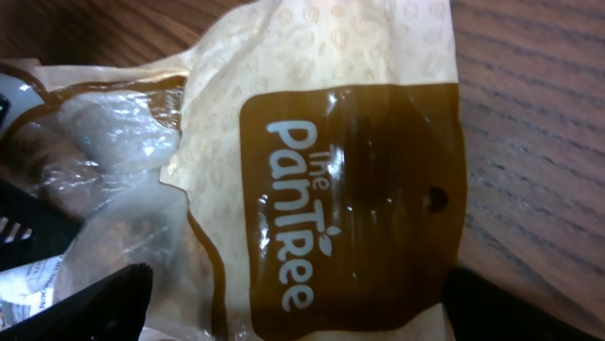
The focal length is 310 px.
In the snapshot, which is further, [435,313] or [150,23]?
[150,23]

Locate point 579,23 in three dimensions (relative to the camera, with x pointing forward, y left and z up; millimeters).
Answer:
(92, -84, 44)

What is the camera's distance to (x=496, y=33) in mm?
98

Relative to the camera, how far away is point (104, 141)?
124 millimetres

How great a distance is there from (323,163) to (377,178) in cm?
1.6

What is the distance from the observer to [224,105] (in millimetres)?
98

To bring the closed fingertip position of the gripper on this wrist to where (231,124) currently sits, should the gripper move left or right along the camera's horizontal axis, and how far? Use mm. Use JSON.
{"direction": "left", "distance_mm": 21}

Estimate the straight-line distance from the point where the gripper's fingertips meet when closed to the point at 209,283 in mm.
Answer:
28

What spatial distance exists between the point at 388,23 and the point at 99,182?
0.126 meters

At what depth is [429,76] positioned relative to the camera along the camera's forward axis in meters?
0.098

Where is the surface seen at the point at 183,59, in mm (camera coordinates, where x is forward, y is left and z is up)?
(128, 49, 46)

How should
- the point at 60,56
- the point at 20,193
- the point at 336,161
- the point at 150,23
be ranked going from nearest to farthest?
the point at 336,161
the point at 20,193
the point at 150,23
the point at 60,56

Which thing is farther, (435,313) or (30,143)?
(30,143)

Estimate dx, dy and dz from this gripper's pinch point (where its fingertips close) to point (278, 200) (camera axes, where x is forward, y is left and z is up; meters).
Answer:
(-0.007, 0.006, 0.026)

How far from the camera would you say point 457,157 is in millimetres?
99

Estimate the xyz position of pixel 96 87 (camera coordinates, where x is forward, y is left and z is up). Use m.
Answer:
(0.126, 0.084, 0.034)

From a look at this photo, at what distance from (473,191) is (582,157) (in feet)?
0.101

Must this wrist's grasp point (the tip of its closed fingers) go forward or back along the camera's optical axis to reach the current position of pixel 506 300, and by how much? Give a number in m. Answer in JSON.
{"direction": "back", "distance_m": 0.025}

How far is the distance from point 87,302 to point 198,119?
2.34 inches

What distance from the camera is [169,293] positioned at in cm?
10.6

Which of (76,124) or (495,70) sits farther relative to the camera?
(76,124)

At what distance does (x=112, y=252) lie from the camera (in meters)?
0.119

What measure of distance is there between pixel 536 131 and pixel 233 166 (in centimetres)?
9.3

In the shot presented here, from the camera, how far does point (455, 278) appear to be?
89 mm

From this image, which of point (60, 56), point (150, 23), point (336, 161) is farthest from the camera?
point (60, 56)

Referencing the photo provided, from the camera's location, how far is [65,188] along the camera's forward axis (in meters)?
0.127

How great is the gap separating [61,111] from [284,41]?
0.333 ft
